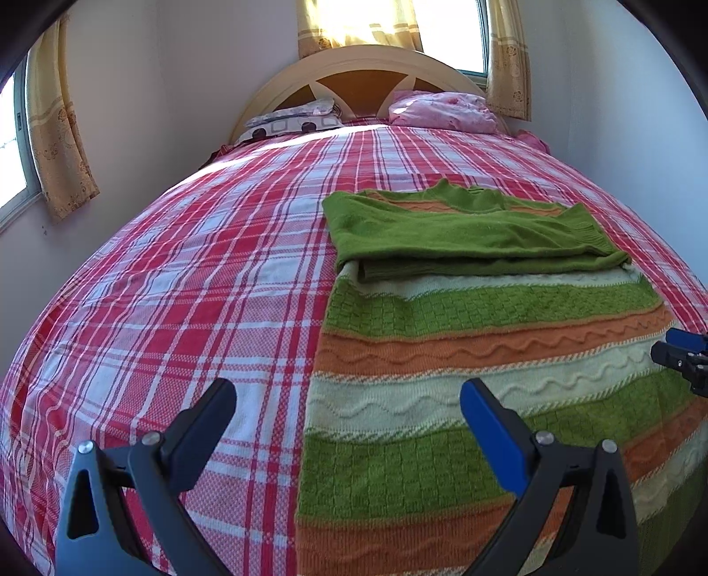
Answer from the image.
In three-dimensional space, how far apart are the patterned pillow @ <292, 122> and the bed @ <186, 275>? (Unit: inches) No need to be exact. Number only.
52
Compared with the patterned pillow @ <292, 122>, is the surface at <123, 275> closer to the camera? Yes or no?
Yes
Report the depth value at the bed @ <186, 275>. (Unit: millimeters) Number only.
294
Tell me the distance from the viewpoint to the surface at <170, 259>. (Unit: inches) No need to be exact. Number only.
13
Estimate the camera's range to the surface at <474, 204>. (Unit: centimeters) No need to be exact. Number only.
34
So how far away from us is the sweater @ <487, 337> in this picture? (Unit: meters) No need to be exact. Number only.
0.17
